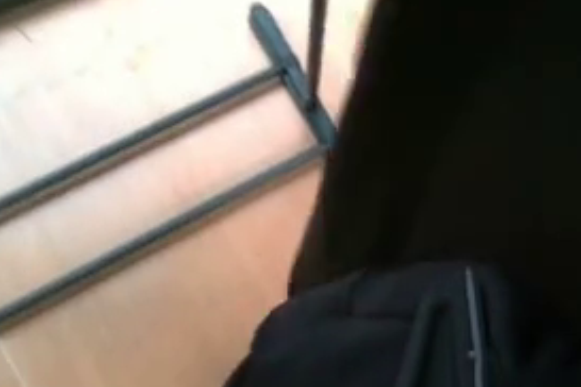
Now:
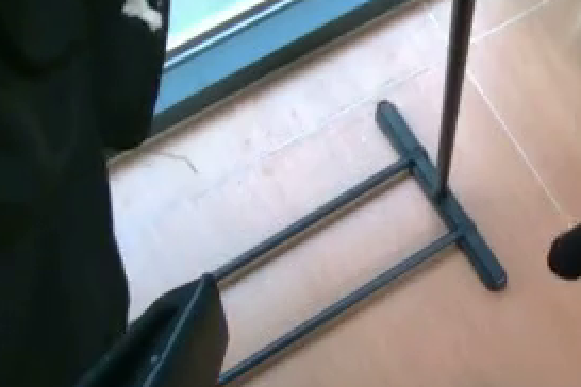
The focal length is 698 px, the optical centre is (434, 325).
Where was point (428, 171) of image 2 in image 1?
[300, 80]
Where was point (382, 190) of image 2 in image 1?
[251, 96]
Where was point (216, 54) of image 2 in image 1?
out of view
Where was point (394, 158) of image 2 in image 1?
[266, 65]
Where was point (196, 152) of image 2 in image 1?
[54, 36]
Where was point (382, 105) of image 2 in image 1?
[255, 8]
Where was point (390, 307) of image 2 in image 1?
[255, 214]
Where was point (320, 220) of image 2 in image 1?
[186, 120]
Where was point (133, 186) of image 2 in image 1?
out of view
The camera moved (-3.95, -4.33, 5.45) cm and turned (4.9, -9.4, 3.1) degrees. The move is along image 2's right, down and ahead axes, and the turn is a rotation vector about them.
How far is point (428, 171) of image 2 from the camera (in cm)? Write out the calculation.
Match in image 1: (300, 80)
Lens distortion: small
With the camera's turn undone = (300, 80) rotated by (-4.9, 9.4, -3.1) degrees = (407, 153)
Shift in x = 407 - 428 = -21 px
Pixels from centre = 407 - 434 = -27 px
Depth = (focal length * move right - pixels from centre * move ahead) / shift = (698 * (-3.95) - (-27) * 5.45) / (-21) = (-2757.1 - (-147.15)) / (-21) = -2609.95 / (-21) = 124.3 cm
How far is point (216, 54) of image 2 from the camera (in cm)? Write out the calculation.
Match in image 1: out of view, so can't triangulate
Depth by eye ~ 125.8 cm
